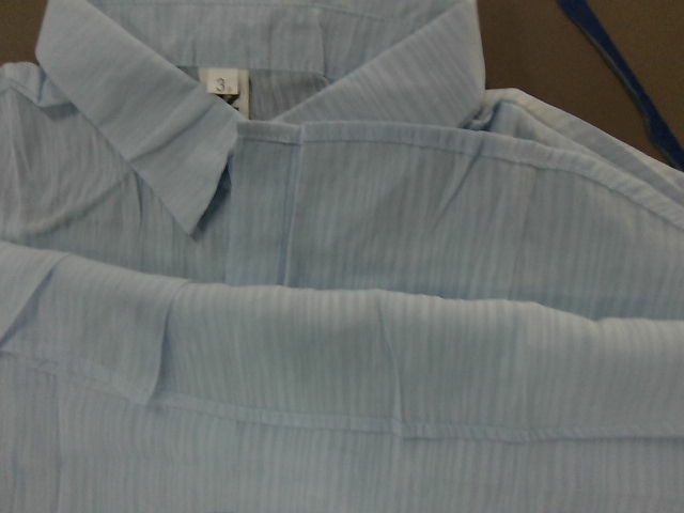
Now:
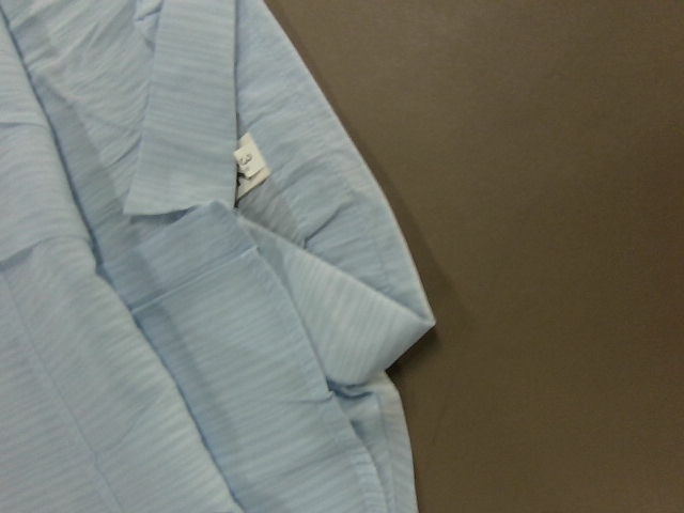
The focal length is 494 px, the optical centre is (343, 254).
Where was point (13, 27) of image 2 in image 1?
out of view
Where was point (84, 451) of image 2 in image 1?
out of view
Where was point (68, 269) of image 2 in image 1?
out of view
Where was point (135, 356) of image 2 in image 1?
out of view
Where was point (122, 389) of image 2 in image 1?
out of view
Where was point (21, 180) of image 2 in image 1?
out of view
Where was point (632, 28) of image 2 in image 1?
out of view
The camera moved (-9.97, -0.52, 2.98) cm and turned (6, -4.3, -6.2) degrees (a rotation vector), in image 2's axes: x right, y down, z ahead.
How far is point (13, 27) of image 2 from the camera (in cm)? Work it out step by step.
Same point in image 1: out of view, so can't triangulate
Depth by eye ≈ 27.9 cm
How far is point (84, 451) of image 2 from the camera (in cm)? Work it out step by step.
Same point in image 1: out of view, so can't triangulate
Depth by eye ≈ 25.8 cm
